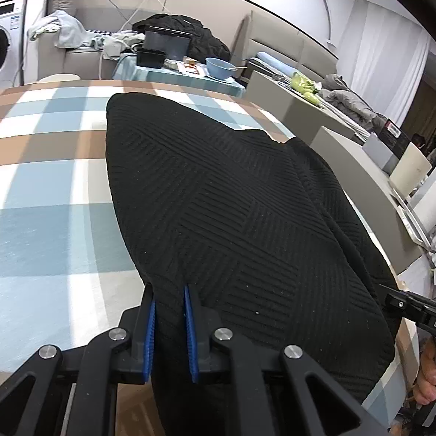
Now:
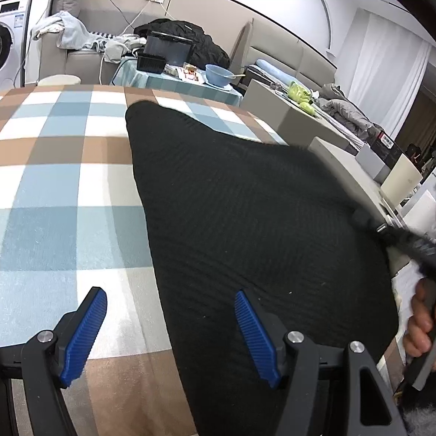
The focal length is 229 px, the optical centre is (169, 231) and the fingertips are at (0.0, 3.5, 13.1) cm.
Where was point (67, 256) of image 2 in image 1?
[59, 260]
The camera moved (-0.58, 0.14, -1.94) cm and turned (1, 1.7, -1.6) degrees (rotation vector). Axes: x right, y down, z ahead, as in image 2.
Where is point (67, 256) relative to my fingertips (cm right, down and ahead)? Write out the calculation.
Match in image 1: (59, 260)
Lens distortion: too large to triangulate
Estimated depth ≈ 18.2 cm
Right of the camera ≈ -8.8 cm
Down from the camera ≈ 2.2 cm
Offset = (right, down, depth) - fingertips = (-8.8, 2.2, 18.2) - (0.0, 3.5, 13.1) = (-8.8, -1.3, 5.1) cm
Would closing now pinch that exact spot? no
